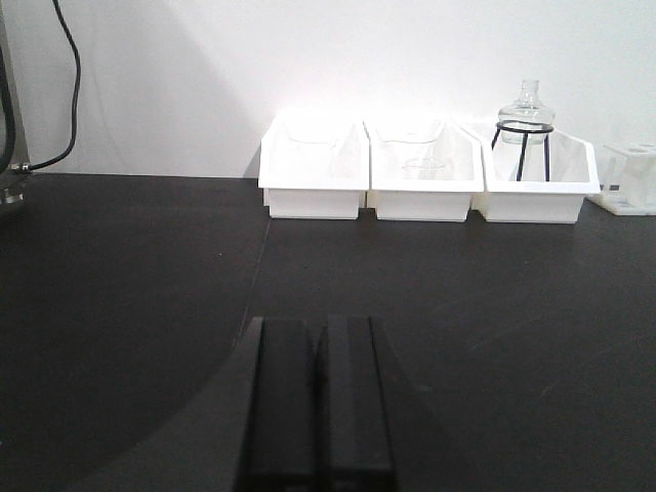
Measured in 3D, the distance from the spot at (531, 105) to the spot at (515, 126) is 4.0 cm.
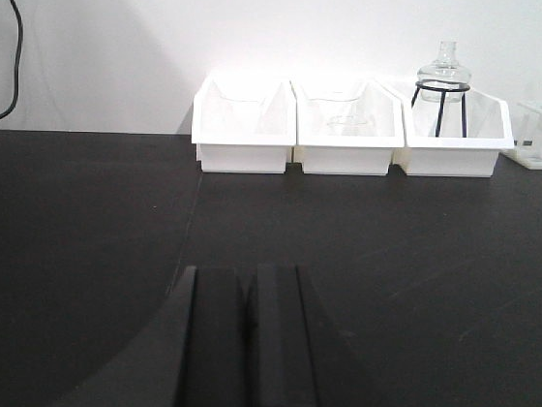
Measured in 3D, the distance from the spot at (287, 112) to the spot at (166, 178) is 20.4 cm.
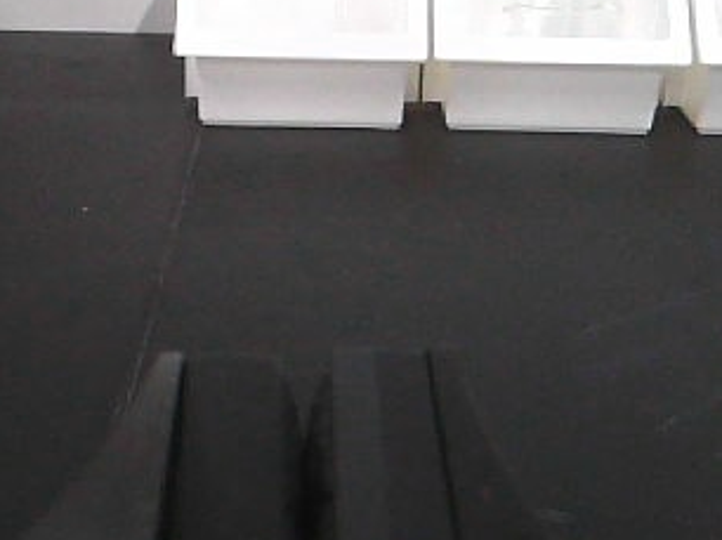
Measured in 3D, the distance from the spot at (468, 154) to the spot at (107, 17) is 36.0 cm.
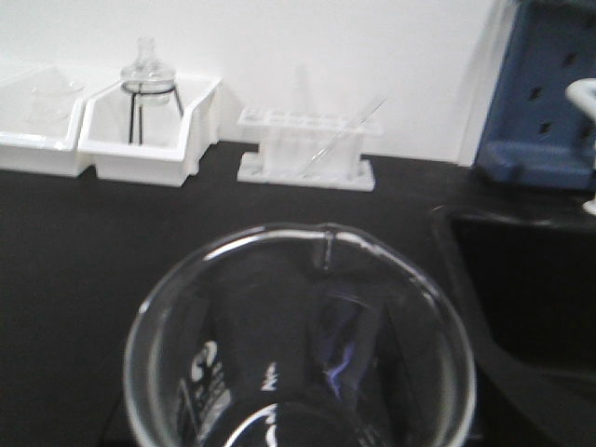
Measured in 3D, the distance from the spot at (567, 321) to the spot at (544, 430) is 79.4 cm.
